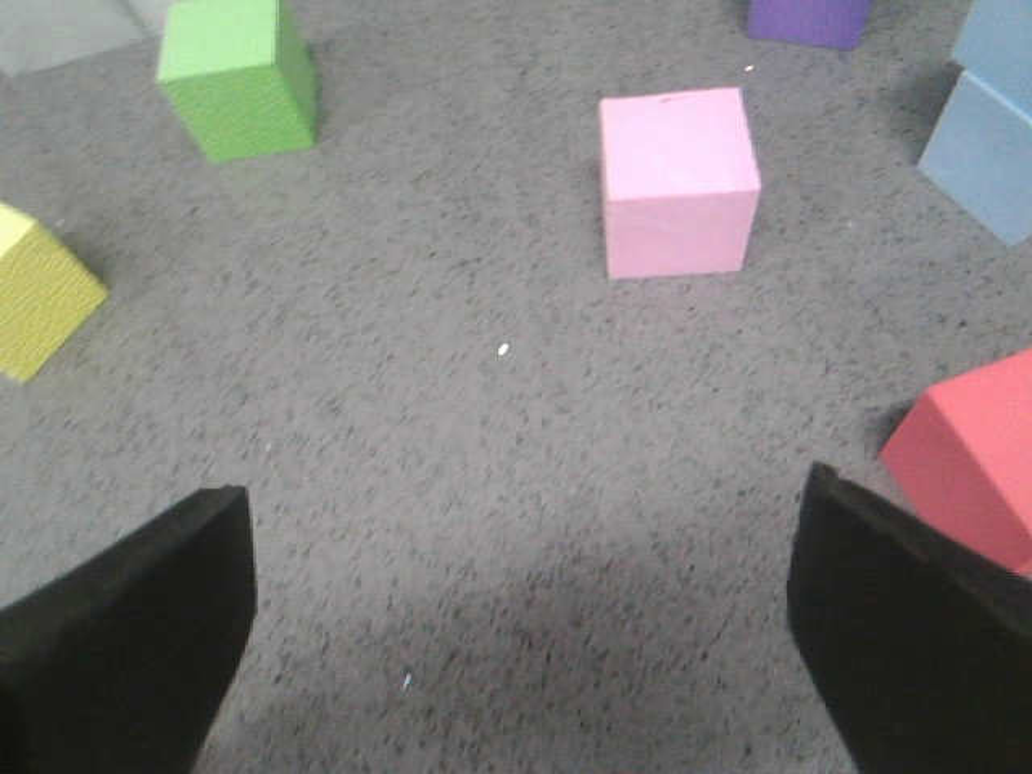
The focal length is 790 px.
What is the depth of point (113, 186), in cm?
44.7
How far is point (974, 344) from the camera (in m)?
0.342
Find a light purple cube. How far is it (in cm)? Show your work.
Position in the image: (797, 28)
Edge pixels: (749, 24), (863, 24)
Size in pixels = 863 - 749 = 114 px
Physical size ≈ 5.9 cm
Depth = focal length · physical size / size in pixels = 790 · 5.9 / 114 = 40.9 cm
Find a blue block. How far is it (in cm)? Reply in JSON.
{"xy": [976, 157], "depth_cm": 35.7}
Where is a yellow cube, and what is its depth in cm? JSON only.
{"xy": [49, 291], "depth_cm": 37.6}
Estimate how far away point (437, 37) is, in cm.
48.2
